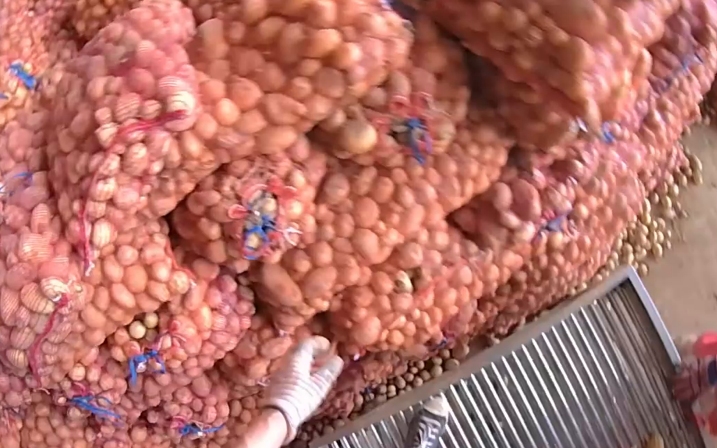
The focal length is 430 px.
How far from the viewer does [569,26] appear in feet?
1.953

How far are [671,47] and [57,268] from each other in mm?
1345

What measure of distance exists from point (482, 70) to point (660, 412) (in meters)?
0.993

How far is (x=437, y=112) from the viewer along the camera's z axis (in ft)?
2.570

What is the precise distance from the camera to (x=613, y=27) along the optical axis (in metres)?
0.575

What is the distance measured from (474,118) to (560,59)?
0.271 m

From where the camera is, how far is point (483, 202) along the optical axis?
3.238 feet

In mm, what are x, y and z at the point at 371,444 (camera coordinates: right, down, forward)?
(42, 621, 1102)

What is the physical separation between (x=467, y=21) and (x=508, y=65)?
0.111 m

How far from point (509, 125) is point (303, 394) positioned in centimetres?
70.0

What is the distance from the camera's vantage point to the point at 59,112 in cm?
74.9

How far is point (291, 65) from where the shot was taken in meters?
0.717

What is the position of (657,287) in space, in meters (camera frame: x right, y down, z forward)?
(1.459, 0.295, 1.705)

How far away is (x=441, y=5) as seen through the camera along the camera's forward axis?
767 millimetres

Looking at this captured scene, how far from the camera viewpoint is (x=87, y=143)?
0.668m

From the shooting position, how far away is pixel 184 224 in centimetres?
88.4

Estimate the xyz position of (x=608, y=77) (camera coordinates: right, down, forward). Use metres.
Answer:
(0.430, -0.252, 0.614)
